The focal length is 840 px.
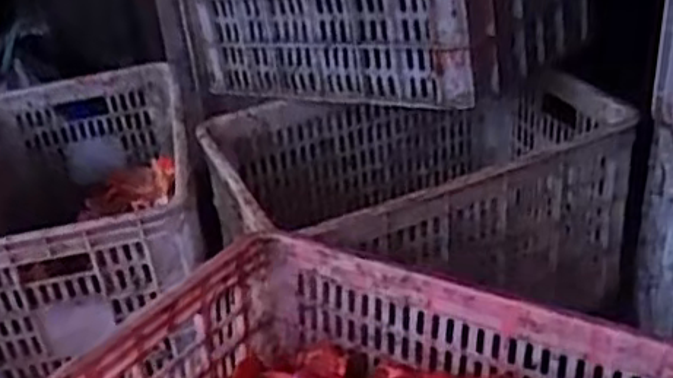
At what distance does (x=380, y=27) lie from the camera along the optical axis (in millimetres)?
1084

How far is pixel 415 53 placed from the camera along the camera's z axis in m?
1.06

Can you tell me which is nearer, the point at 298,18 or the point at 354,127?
the point at 298,18

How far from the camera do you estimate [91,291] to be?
1065 mm

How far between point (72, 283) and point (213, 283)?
273 millimetres

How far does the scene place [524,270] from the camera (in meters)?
1.15

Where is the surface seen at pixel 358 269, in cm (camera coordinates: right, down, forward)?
(2.3, 8.5, 88.4)

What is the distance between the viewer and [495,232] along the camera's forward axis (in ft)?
3.55

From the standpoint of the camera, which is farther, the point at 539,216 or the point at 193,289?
the point at 539,216

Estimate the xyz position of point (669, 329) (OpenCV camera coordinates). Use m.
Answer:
(0.376, 0.159, 0.967)

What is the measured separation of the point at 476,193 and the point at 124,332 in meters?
0.46

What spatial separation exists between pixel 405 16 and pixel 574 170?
0.29 m

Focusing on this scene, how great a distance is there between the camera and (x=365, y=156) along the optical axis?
1.38m

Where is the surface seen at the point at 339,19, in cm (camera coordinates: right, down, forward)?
(0.3, -22.5, 112.6)

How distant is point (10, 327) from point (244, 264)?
1.203 ft

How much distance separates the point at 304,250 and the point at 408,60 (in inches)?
11.98

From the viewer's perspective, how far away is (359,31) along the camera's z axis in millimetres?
1106

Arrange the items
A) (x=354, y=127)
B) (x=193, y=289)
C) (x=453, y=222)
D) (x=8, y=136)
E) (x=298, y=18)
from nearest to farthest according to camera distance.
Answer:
(x=193, y=289)
(x=453, y=222)
(x=298, y=18)
(x=354, y=127)
(x=8, y=136)

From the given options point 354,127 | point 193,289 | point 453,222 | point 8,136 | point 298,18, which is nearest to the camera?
point 193,289

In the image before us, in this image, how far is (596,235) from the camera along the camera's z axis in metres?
1.18

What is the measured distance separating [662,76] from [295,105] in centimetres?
51.0

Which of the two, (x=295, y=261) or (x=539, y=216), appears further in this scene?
(x=539, y=216)

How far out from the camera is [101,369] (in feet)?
2.48
